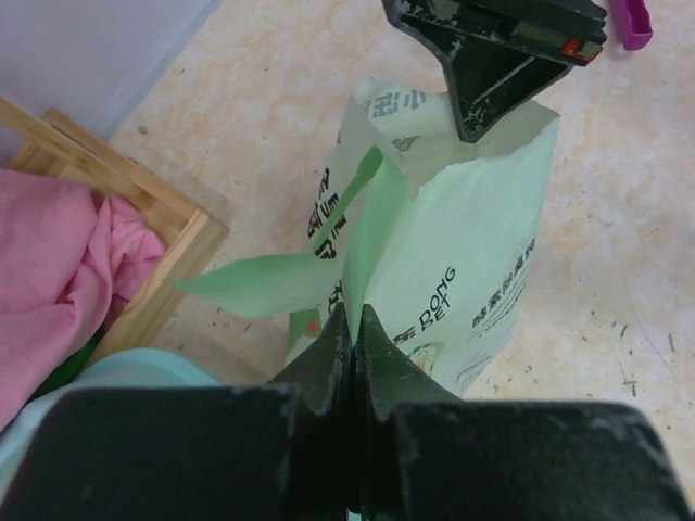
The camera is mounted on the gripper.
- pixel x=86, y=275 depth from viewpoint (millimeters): 397
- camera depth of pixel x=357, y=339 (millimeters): 111
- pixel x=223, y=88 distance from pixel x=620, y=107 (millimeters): 442
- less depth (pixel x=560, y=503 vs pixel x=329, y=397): pixel x=560, y=503
